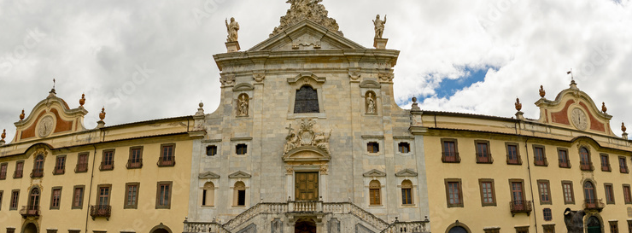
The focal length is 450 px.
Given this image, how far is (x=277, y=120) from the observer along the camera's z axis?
112 ft

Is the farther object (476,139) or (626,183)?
(626,183)

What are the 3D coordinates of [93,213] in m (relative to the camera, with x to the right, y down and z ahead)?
(-17.42, 7.64, 35.32)

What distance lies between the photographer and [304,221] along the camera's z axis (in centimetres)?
3067

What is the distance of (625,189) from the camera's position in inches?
1567

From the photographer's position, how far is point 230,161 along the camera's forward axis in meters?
33.5

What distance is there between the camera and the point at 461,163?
33016 millimetres

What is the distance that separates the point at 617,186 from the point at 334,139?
88.2ft

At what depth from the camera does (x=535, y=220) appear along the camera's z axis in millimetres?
33406

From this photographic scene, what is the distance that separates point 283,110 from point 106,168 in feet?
51.1

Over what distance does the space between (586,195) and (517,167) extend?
789 cm

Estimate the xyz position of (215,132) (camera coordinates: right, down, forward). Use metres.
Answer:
(-7.70, 1.25, 34.56)

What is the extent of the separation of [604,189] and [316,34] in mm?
28306

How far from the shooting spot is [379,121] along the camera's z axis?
33.7 metres

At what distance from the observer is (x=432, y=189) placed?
104 ft

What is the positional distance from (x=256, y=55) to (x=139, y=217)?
15241 millimetres

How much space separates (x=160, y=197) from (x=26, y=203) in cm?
1525

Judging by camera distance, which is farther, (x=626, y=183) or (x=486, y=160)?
(x=626, y=183)

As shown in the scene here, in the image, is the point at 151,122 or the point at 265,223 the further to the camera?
the point at 151,122

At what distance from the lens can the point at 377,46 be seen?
118 ft

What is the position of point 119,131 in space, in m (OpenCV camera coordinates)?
(-16.50, 1.23, 37.94)
